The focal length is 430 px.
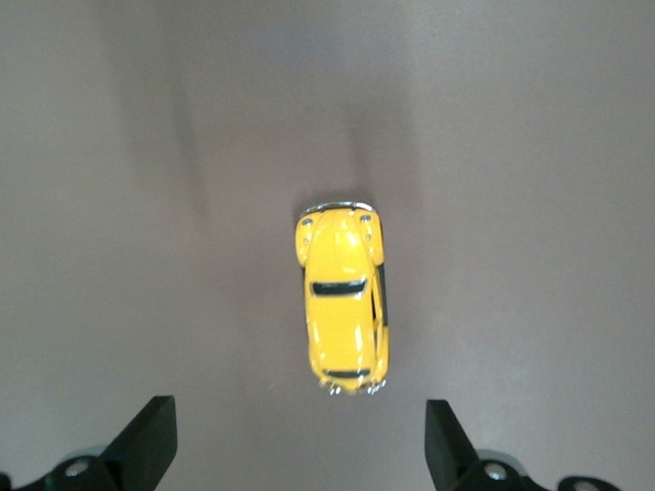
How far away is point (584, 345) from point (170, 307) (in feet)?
0.814

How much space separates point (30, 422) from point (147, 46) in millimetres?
269

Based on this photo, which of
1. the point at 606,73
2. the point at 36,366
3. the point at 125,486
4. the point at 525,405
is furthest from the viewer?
the point at 36,366

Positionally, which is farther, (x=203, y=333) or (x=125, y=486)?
(x=203, y=333)

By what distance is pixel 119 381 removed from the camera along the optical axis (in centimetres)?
28.4

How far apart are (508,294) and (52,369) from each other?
300mm

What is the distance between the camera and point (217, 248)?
255 millimetres

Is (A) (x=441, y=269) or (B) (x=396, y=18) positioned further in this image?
(A) (x=441, y=269)

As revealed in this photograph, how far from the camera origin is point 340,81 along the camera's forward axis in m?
0.225

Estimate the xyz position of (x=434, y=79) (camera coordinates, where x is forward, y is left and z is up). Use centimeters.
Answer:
(21.9, -5.5, 8.5)

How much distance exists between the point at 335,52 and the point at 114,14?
0.401 ft

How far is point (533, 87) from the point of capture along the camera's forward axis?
214 mm

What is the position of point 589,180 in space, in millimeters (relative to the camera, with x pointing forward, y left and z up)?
(220, -137, 34)

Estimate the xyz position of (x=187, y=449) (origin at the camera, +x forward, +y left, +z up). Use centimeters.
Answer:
(28.9, 9.6, -14.1)

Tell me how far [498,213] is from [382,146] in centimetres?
7.2

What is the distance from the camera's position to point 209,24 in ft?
0.744

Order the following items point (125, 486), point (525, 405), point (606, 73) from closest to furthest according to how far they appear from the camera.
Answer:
point (125, 486) → point (606, 73) → point (525, 405)

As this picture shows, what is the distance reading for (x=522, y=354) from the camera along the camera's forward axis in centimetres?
24.6

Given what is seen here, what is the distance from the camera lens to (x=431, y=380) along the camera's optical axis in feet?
0.843

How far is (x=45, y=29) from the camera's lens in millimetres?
238

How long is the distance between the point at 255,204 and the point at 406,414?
6.27 inches

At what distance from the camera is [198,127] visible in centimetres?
24.0

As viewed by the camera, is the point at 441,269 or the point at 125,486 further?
the point at 441,269
